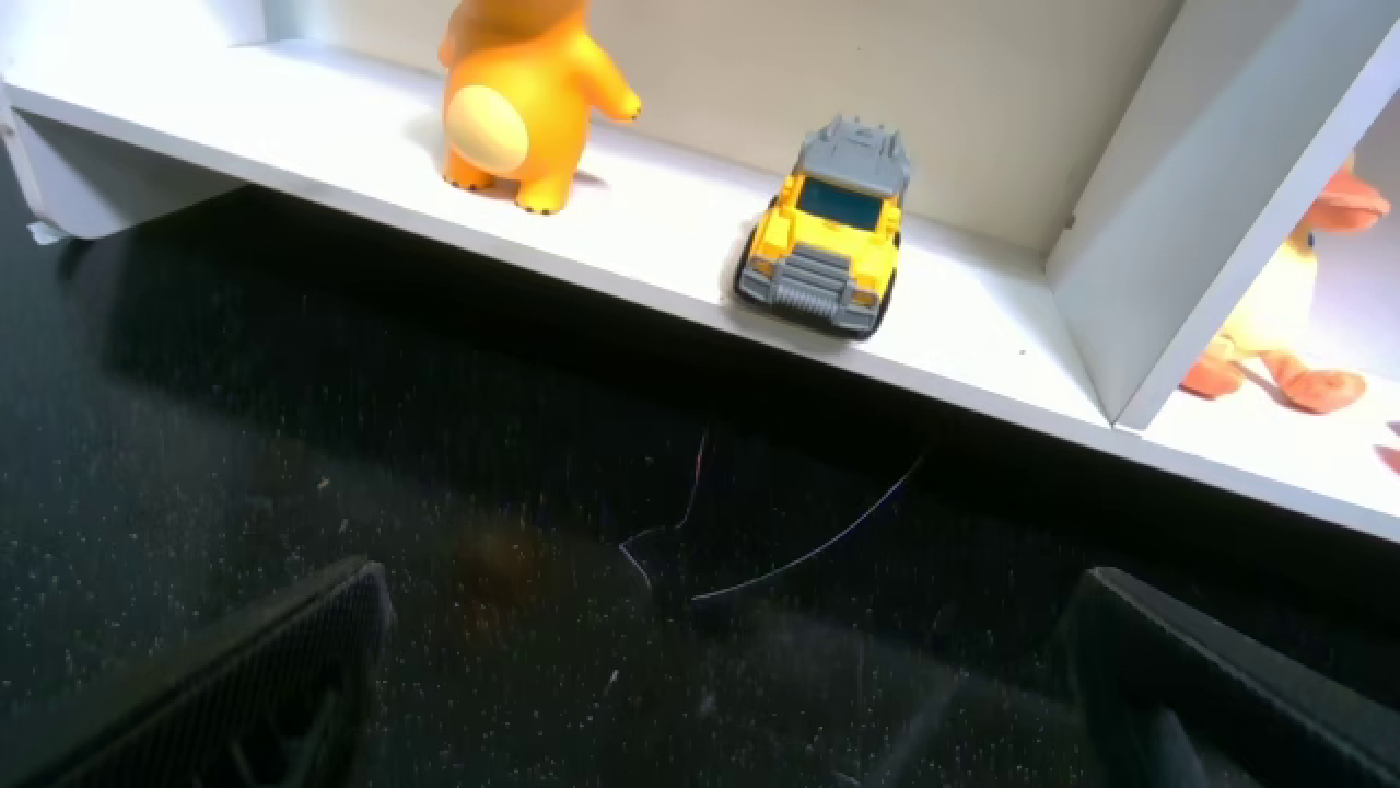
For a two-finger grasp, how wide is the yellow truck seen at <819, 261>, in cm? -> 5.1 centimeters
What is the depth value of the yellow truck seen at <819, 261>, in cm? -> 26.7 centimeters
